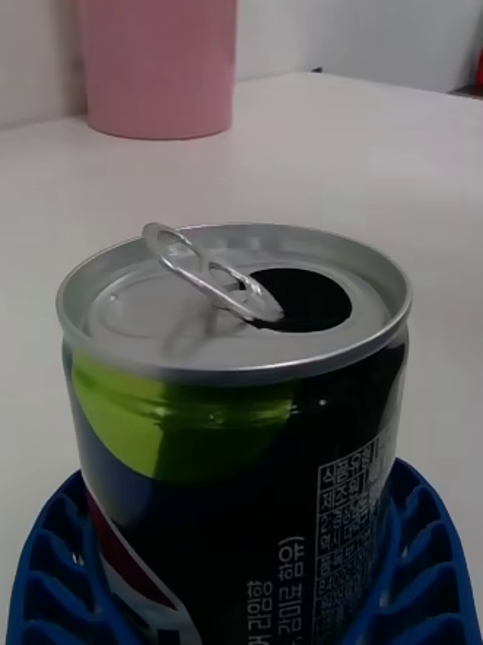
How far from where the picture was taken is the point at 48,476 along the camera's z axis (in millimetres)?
204

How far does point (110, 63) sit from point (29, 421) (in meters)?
0.40

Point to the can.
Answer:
(240, 445)

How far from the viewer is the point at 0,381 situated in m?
0.24

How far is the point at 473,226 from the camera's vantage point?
15.60 inches

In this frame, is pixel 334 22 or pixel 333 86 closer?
pixel 333 86

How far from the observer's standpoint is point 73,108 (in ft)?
1.99

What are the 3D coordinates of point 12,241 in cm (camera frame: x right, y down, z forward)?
(-14.2, -5.1, 35.5)

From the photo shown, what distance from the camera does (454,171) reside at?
1.625 feet

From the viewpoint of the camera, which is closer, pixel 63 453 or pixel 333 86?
pixel 63 453

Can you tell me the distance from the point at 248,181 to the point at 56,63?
0.27 metres

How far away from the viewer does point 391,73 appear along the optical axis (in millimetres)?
1107

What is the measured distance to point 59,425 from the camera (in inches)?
8.82

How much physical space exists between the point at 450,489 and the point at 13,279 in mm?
243

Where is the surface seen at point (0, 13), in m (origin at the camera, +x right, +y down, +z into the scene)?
(-0.222, -0.284, 0.505)

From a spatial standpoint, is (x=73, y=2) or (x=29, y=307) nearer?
(x=29, y=307)

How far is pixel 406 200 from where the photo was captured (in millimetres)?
434

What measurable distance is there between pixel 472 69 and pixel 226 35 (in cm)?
110.8
